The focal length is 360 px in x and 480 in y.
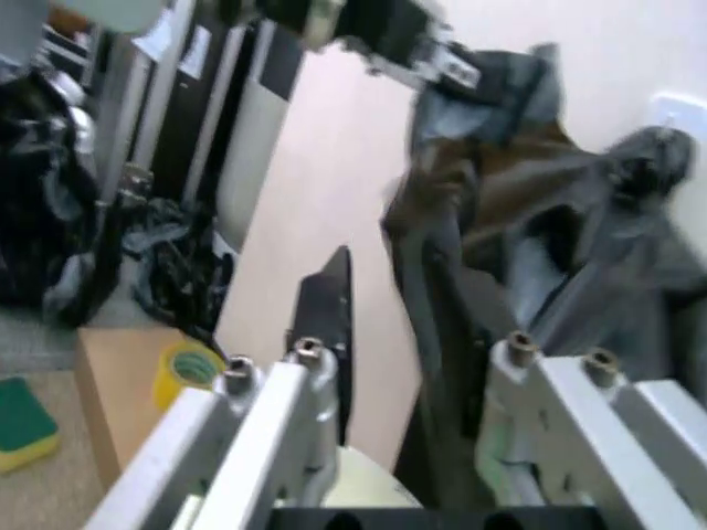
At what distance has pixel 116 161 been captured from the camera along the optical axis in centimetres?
100.4

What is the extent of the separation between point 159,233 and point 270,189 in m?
0.483

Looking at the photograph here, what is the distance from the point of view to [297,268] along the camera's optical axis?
0.688 m

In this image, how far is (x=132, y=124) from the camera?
3.295 ft

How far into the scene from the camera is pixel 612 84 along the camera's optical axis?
1.349 feet

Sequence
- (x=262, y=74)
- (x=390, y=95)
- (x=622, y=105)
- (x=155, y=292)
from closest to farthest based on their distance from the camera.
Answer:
(x=622, y=105) < (x=390, y=95) < (x=155, y=292) < (x=262, y=74)

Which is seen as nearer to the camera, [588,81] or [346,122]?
[588,81]

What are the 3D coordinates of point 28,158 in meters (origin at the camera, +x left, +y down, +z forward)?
(0.620, -0.158, 0.692)

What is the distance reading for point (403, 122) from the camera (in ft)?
1.891

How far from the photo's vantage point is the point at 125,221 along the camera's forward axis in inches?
39.79

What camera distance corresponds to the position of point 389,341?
1.811 feet

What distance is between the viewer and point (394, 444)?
53.0 centimetres

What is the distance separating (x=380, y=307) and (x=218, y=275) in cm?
62.8

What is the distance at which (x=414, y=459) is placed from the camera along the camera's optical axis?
0.444 metres

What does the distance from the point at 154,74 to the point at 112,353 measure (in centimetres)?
65.5

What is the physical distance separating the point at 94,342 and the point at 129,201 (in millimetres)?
503

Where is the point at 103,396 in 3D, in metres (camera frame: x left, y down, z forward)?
(0.379, 0.150, 0.551)

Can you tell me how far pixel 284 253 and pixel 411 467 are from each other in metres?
0.397

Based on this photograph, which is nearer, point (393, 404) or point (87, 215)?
point (393, 404)

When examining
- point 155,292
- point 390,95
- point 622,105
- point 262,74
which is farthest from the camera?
point 262,74

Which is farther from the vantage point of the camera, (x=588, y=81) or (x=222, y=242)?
(x=222, y=242)

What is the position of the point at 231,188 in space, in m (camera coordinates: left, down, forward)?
(0.367, -0.185, 1.123)
